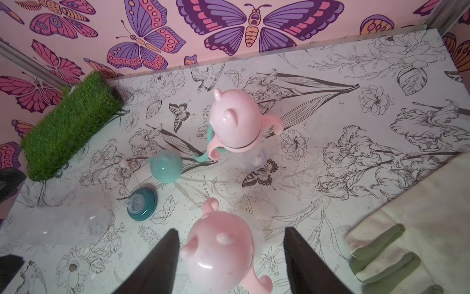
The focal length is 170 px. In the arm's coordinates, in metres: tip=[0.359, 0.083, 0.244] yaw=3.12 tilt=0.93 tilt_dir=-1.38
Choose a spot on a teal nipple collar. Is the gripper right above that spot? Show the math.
Teal nipple collar: pixel (142, 203)
Where the gripper would land: (267, 231)
Gap right in the picture ≈ -0.259 m
Gap up in the picture ≈ 0.047 m
Picture right, in the arm's axes = (cos(yaw), sin(yaw)) = (cos(3.12), sin(3.12)) = (-1.000, 0.022)
Picture up, in the arm's axes = (-sin(yaw), cos(yaw)) = (-0.022, -1.000)
Move = gap right × picture right + gap up × picture up = -0.259 × (-1.000, 0.022) + 0.047 × (-0.022, -1.000) = (0.258, -0.053) m
Target = tip + move = (0.359, 0.083) + (0.258, -0.053) = (0.617, 0.030) m
Distance to move = √(0.258² + (-0.053)²) = 0.263 m
Lined up (within 0.02 m)? 0.263 ≥ 0.02, so no
